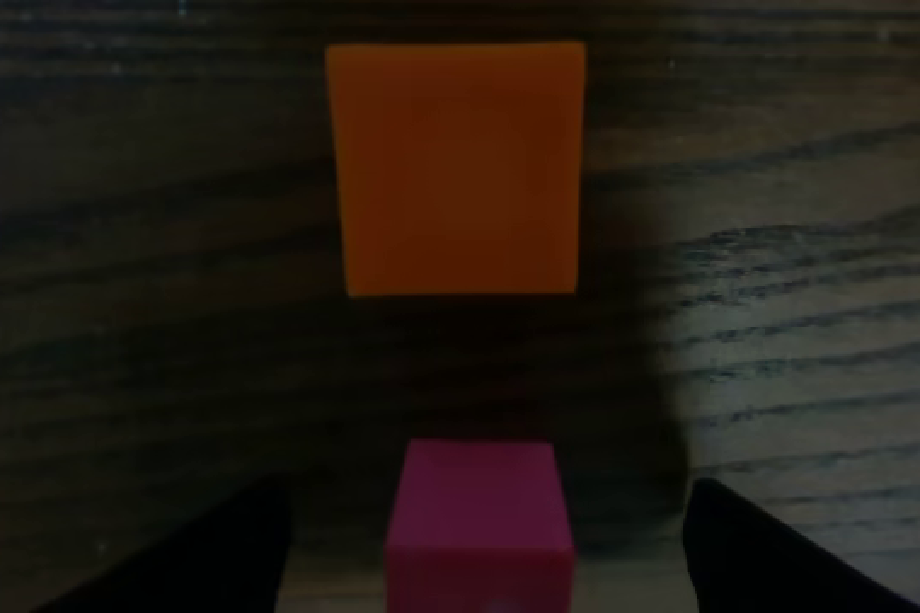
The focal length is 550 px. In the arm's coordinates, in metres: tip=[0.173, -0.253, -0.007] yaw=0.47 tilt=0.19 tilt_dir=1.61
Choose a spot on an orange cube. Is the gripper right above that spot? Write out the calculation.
Orange cube: pixel (455, 166)
Going straight down, the gripper lands at: (481, 511)
Gap right in the picture ~ -0.002 m
Gap up in the picture ~ 0.059 m
Picture right, in the arm's axes = (cos(yaw), sin(yaw)) = (cos(0.47), sin(0.47)) = (0.892, 0.453)
Picture up, in the arm's axes = (-sin(yaw), cos(yaw)) = (-0.453, 0.892)
Move = gap right * picture right + gap up * picture up = -0.002 * (0.892, 0.453) + 0.059 * (-0.453, 0.892) = (-0.029, 0.052) m
Goal = tip + move = (0.173, -0.253) + (-0.029, 0.052) = (0.144, -0.201) m
Distance to move = sqrt((-0.029)**2 + 0.052**2) = 0.060 m
Lined up (within 0.02 m)? 0.060 >= 0.02, so no
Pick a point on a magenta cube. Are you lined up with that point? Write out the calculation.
Magenta cube: pixel (477, 520)
Going straight down, the gripper lands at: (481, 511)
Gap right in the picture ~ -0.001 m
Gap up in the picture ~ 0.009 m
Picture right, in the arm's axes = (cos(yaw), sin(yaw)) = (cos(0.47), sin(0.47)) = (0.892, 0.453)
Picture up, in the arm's axes = (-sin(yaw), cos(yaw)) = (-0.453, 0.892)
Move = gap right * picture right + gap up * picture up = -0.001 * (0.892, 0.453) + 0.009 * (-0.453, 0.892) = (-0.005, 0.008) m
Goal = tip + move = (0.173, -0.253) + (-0.005, 0.008) = (0.168, -0.245) m
Distance to move = sqrt((-0.005)**2 + 0.008**2) = 0.009 m
Lined up (within 0.02 m)? 0.009 < 0.02, so yes
